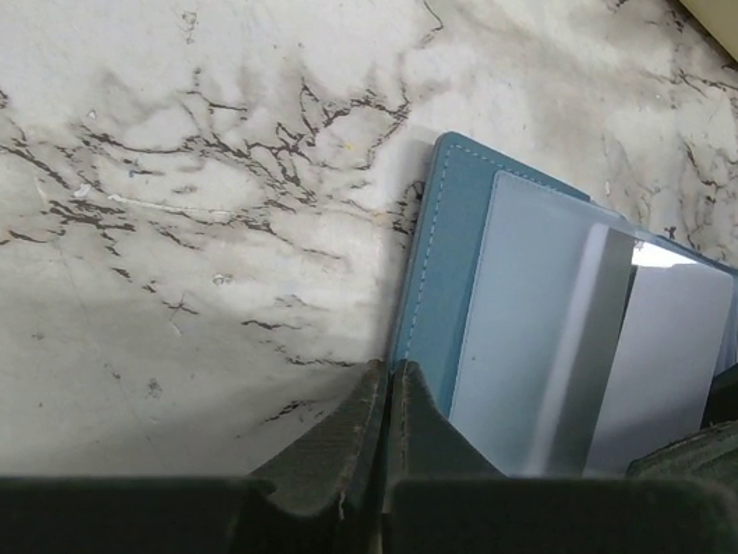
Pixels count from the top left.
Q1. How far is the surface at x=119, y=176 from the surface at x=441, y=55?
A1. 0.091 metres

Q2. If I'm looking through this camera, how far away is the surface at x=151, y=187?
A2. 0.129 metres

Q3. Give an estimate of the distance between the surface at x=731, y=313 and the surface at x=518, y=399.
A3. 0.100 metres

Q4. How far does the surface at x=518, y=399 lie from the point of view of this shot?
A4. 0.165 metres

